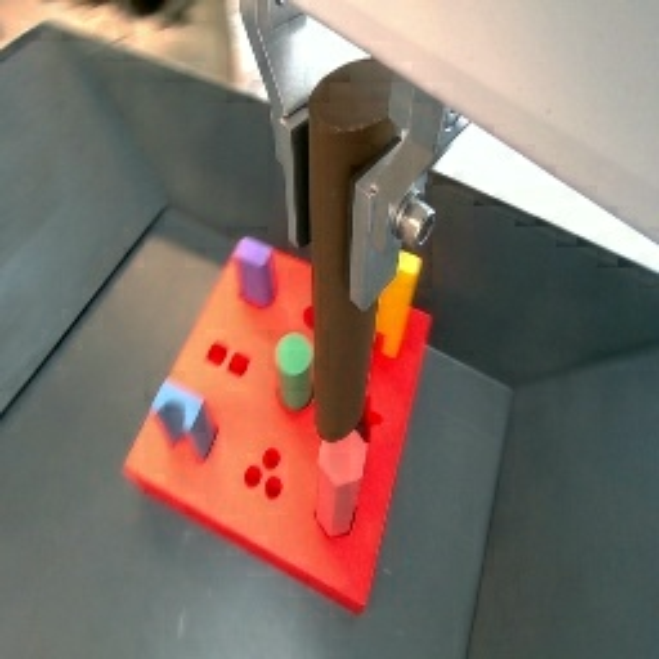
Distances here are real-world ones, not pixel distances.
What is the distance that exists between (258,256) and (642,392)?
361 millimetres

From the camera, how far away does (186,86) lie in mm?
461

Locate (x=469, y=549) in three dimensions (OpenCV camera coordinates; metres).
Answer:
(0.142, 0.158, 0.382)

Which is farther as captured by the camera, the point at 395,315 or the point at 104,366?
the point at 104,366

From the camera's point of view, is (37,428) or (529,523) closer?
(529,523)

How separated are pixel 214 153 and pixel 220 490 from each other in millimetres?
303

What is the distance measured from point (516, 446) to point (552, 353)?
0.269 feet

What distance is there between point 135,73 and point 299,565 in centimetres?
45.6

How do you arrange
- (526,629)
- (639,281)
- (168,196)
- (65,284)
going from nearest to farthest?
(526,629), (639,281), (65,284), (168,196)

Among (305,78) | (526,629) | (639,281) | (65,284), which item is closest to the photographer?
(305,78)

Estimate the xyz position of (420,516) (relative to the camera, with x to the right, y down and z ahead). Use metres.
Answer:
(0.097, 0.138, 0.395)

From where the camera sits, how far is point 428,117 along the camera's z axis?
0.099m

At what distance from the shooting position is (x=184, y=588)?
36.3cm

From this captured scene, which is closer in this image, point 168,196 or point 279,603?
point 279,603

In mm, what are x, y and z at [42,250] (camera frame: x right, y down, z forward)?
(-324, -68, 461)

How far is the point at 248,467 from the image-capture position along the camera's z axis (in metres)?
0.360

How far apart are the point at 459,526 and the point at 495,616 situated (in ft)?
0.216

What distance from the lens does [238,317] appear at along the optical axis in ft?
1.409

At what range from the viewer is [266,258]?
40.0cm

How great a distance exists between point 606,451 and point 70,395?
533 millimetres

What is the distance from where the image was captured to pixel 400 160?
113 mm

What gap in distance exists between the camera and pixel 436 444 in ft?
1.400

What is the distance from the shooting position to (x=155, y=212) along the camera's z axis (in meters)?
0.549
